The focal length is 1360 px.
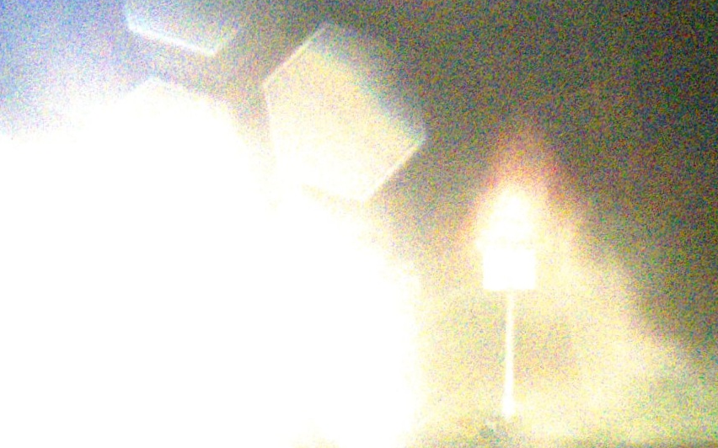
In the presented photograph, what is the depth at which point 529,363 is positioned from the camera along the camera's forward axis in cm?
1807

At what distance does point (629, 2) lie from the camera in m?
20.4

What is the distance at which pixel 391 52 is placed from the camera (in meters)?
32.4

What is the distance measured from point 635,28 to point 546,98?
3.00 metres

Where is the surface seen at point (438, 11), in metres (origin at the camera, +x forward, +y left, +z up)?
(23.29, -1.33, 3.40)

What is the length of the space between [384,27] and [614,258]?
1254 centimetres

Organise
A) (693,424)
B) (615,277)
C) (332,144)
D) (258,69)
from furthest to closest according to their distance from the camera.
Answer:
1. (258,69)
2. (332,144)
3. (615,277)
4. (693,424)

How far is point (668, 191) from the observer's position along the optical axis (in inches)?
770

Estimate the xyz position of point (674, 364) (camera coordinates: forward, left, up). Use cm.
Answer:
(1647, -376, -160)

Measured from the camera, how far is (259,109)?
5045 centimetres

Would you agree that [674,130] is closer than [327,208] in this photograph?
Yes

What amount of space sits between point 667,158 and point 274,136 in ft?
113

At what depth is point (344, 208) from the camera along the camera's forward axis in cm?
4974

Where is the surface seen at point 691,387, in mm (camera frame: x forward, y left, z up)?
(16362, -3948, -1860)

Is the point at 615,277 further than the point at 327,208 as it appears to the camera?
No

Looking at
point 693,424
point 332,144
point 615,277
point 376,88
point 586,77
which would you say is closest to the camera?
point 693,424

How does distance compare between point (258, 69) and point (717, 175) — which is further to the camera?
point (258, 69)

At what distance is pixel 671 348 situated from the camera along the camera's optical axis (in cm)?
1654

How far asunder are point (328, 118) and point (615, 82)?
29.2 metres

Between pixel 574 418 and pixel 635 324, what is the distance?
133 cm

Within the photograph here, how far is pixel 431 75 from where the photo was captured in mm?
27698

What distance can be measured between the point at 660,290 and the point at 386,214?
811 inches

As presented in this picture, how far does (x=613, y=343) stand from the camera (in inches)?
653
